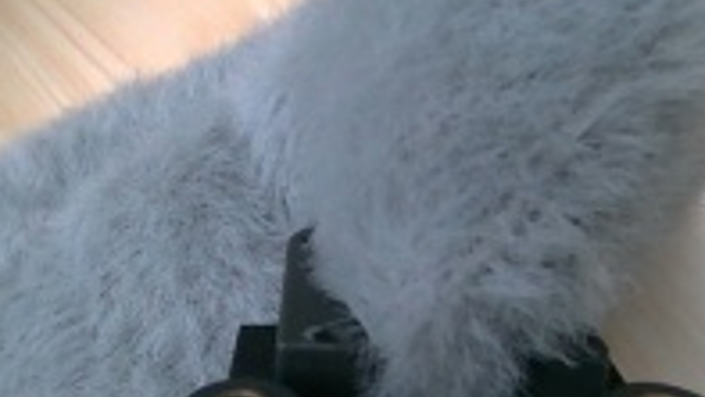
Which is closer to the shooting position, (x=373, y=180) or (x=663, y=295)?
(x=373, y=180)

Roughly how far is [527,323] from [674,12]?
0.03 m

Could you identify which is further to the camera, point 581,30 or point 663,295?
point 663,295

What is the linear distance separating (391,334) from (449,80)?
27mm

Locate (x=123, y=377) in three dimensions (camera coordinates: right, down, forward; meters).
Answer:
(-0.031, 0.024, 0.103)

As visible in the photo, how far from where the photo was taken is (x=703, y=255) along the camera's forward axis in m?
0.14

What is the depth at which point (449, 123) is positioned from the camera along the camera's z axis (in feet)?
0.26

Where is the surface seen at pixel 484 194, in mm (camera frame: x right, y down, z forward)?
(13, 0, 76)

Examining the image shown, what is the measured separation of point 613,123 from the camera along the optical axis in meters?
0.08

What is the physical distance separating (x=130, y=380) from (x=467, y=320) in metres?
0.05

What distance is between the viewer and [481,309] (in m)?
0.07

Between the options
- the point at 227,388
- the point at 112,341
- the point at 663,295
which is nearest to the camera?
the point at 227,388

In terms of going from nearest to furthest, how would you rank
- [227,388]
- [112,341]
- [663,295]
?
[227,388] < [112,341] < [663,295]

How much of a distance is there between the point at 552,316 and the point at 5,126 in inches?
7.54

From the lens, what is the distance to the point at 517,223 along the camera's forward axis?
0.248 ft

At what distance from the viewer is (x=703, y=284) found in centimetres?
14.1

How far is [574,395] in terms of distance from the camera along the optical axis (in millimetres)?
75

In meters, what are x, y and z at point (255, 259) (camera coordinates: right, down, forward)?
(-0.013, 0.008, 0.101)

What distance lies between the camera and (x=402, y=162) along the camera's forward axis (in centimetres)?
8.1

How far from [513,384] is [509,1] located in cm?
3.9

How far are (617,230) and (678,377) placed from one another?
0.236 feet

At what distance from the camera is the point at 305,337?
7.6cm
